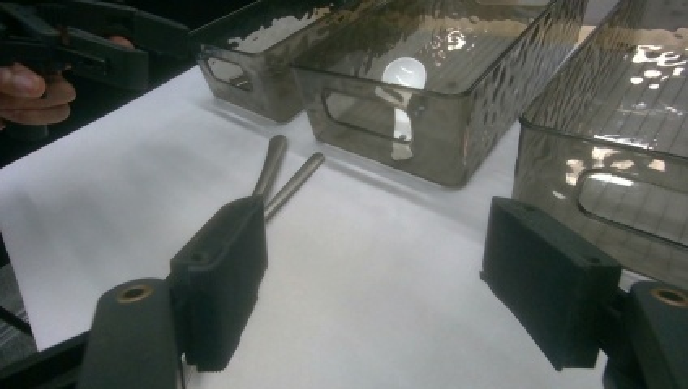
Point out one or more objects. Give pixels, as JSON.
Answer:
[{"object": "spoon", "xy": [404, 76]}]

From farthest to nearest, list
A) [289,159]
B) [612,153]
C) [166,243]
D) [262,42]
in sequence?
[262,42] > [289,159] > [166,243] > [612,153]

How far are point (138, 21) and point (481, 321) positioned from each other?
31.1 cm

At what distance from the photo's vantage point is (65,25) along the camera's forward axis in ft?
0.79

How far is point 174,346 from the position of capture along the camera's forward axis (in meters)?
0.05

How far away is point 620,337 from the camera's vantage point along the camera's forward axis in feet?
0.21

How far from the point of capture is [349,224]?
25.2 cm

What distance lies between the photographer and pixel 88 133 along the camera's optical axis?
450mm

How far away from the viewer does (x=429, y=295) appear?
0.663 ft

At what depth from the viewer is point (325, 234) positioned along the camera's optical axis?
25.1cm

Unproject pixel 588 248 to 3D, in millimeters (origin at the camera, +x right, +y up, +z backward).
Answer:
(50, -11, -72)

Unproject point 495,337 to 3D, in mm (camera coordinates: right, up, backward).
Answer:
(78, -73, -179)

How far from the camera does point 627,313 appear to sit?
64mm

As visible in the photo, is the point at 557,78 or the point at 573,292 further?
the point at 557,78

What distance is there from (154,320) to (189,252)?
1.6cm

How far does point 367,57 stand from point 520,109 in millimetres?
153

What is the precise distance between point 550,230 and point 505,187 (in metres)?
0.18

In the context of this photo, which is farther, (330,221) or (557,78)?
(330,221)
